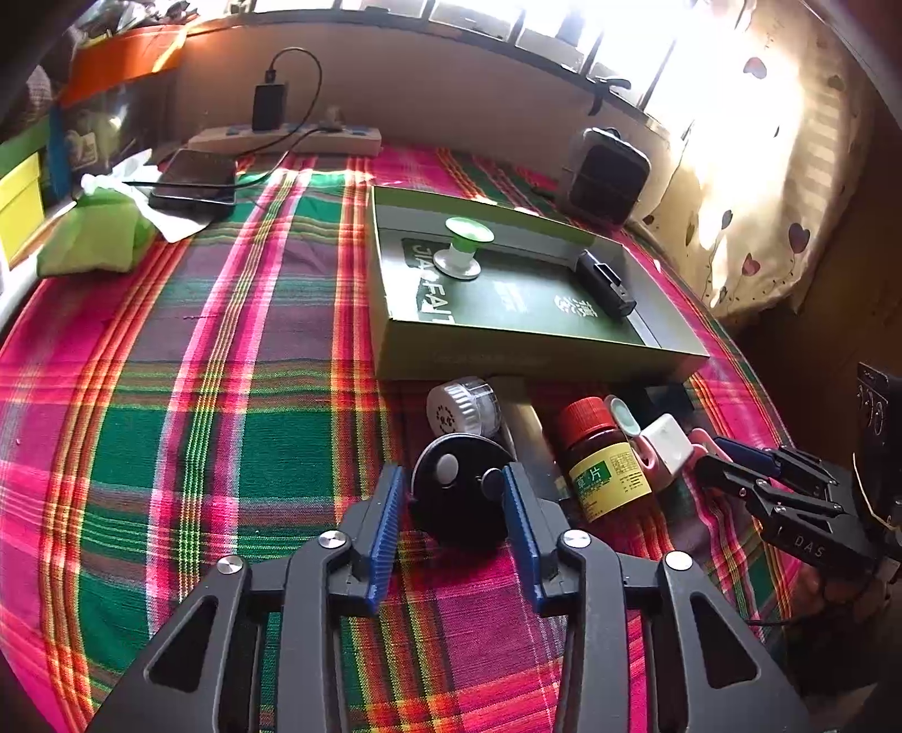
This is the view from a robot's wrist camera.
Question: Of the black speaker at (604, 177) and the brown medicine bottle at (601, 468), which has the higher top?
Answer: the black speaker

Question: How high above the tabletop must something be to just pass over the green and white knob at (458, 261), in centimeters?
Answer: about 3.3 centimeters

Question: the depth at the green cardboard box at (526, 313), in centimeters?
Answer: about 22.2 centimeters

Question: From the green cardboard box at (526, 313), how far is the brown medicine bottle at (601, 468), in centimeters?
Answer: about 12.3 centimeters

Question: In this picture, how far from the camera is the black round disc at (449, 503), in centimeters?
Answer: about 11.4 centimeters

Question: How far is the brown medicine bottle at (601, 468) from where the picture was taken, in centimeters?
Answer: about 12.9 centimeters

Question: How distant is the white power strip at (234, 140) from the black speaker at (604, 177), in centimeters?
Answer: about 47.1 centimeters

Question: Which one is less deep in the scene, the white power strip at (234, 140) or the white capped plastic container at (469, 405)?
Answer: the white capped plastic container

